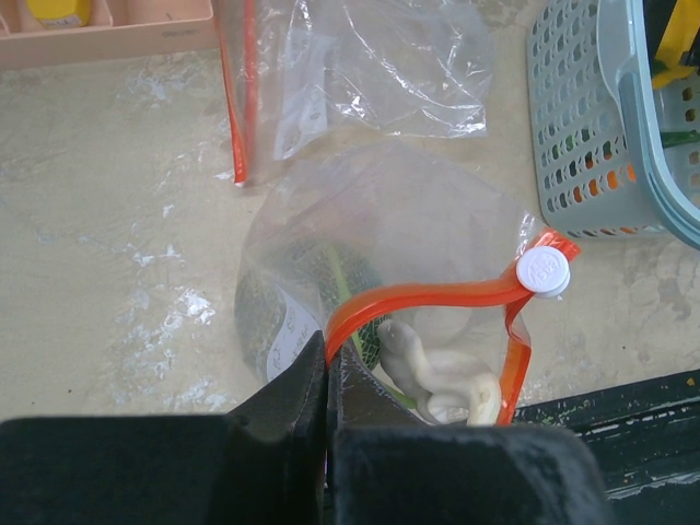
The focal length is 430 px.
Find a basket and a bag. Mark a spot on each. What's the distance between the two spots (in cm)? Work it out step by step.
Basket: pixel (606, 183), depth ~ 31.7 cm
Bag: pixel (389, 66), depth ~ 35.3 cm
Gap in the image plane ~ 19.1 cm
Depth gap = 35.3 - 31.7 = 3.6 cm
Straight-line distance = sqrt(gap in the image plane**2 + depth gap**2) = sqrt(19.1**2 + 3.6**2) = 19.4 cm
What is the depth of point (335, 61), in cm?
41.1
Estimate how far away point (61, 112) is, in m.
0.382
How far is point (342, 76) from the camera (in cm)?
41.2
